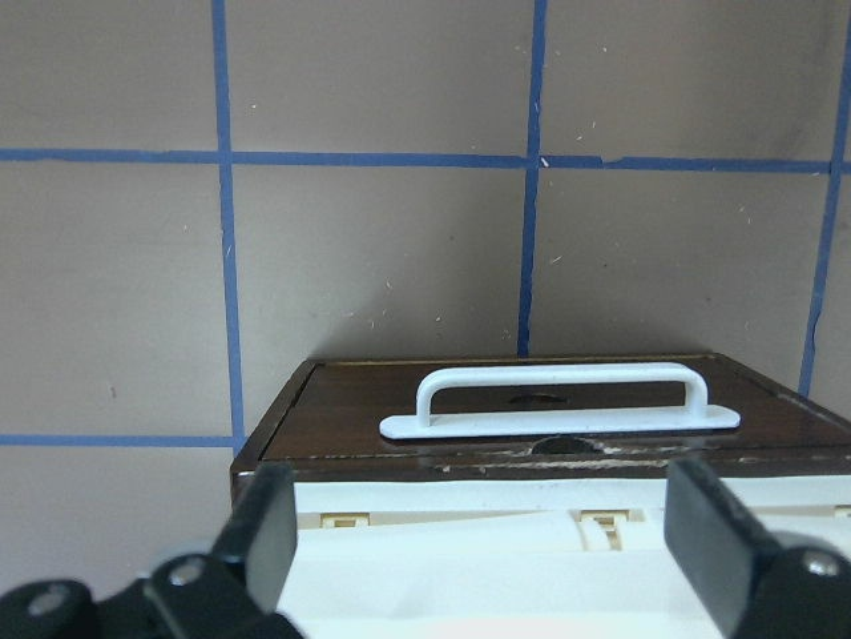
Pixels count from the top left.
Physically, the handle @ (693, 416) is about 6.5 in in length.
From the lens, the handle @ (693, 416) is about 14.0 in away.
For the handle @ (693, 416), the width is 1.5 in.
